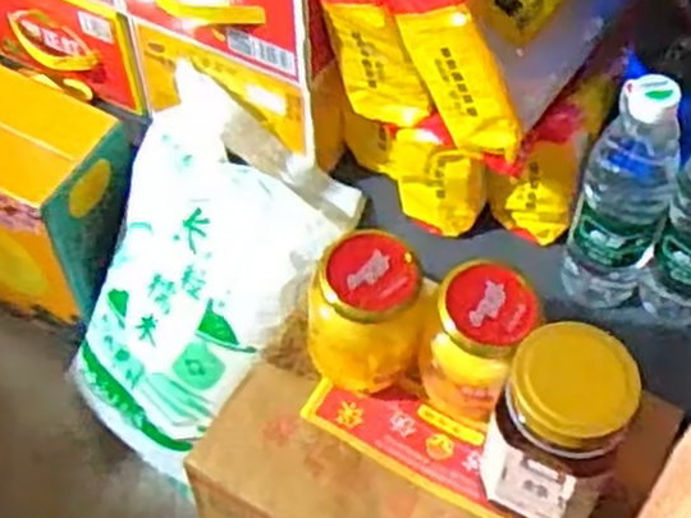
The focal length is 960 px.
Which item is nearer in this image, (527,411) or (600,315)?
(527,411)

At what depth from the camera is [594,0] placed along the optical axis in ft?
2.517

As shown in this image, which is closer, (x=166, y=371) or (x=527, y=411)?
(x=527, y=411)

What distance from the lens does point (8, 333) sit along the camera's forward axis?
1.090 meters

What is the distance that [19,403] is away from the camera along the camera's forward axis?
3.429 ft

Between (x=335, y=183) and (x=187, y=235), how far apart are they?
141 mm

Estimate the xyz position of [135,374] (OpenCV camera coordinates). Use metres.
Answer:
(-0.195, 0.105, 0.909)

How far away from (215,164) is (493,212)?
0.251 meters

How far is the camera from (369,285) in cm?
66.1

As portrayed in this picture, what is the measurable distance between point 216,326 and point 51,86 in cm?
30.5

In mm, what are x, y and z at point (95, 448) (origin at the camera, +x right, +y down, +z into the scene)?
(-259, 194, 1024)

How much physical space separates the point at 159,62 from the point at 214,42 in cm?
8.8

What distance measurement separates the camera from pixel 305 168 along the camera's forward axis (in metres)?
0.858

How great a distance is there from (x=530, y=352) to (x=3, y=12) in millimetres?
668

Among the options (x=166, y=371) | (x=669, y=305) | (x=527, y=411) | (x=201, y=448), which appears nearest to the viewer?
(x=527, y=411)

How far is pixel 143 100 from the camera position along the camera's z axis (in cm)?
93.3

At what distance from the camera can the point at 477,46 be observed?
67.2 cm

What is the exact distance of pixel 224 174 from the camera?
33.35 inches

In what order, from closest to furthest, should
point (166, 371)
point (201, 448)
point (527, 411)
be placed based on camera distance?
point (527, 411) < point (201, 448) < point (166, 371)

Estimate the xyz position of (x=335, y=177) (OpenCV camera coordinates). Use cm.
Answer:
(-0.9, -7.7, 90.1)

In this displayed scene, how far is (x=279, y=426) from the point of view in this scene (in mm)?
720

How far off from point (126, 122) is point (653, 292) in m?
0.507
